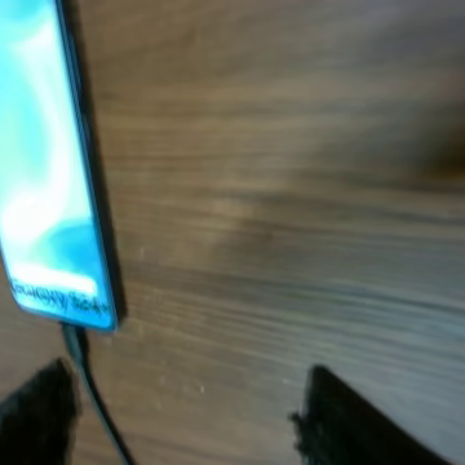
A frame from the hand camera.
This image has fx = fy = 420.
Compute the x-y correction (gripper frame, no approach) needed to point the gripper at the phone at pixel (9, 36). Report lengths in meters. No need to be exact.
The sideways and vertical offset from the gripper's axis to the phone at pixel (9, 36) is 0.08 m to the left and 0.07 m up.

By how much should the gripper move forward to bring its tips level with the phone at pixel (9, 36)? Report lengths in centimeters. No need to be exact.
Something like 12 cm.

